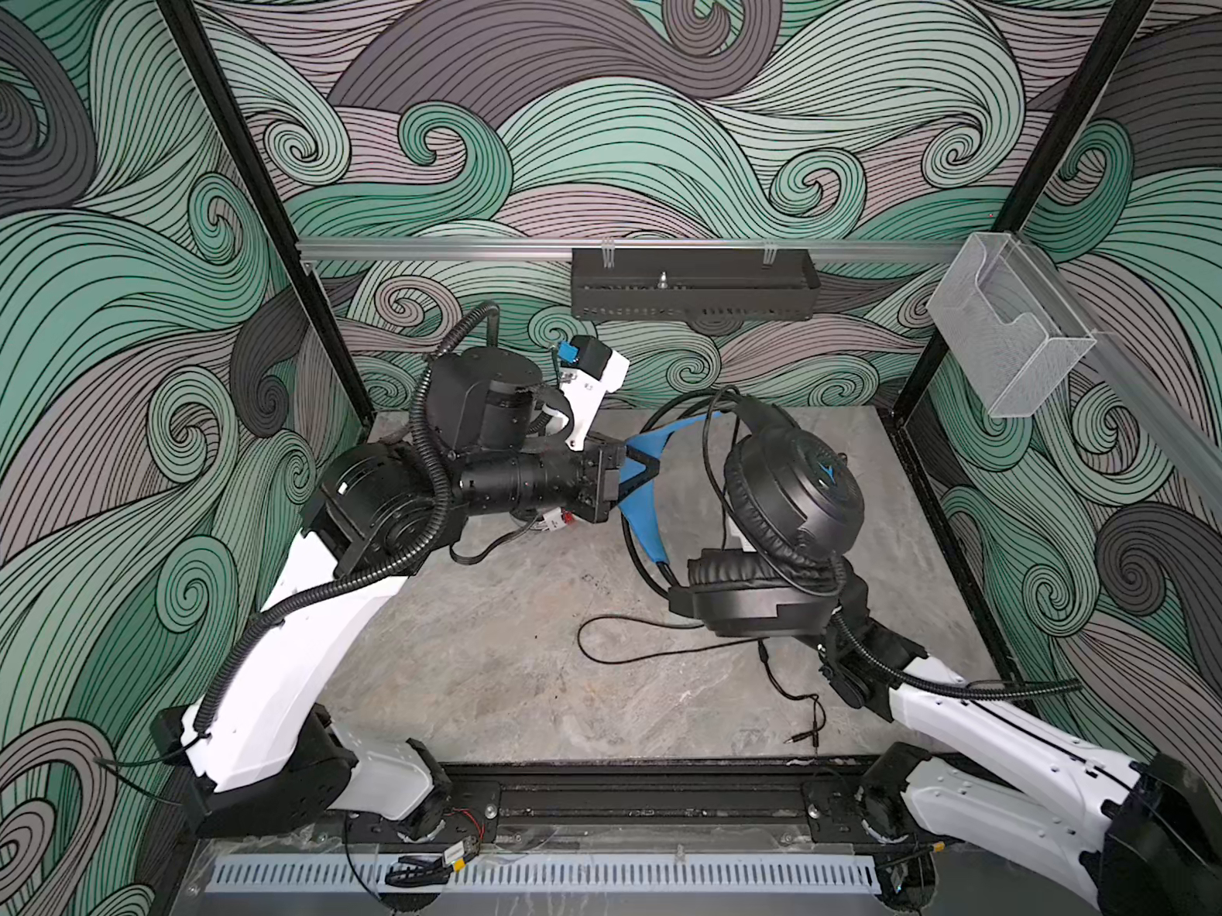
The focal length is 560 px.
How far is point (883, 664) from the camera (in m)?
0.561
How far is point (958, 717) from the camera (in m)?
0.514
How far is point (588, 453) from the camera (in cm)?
44.9
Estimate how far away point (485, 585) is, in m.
0.977
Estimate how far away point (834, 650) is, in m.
0.615
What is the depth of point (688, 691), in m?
0.859
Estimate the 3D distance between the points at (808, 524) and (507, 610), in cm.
70.3
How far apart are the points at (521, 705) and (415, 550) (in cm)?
59.4
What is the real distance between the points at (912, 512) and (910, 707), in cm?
62.4
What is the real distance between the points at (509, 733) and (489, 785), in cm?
7.0
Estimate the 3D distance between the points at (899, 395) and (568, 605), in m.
0.879
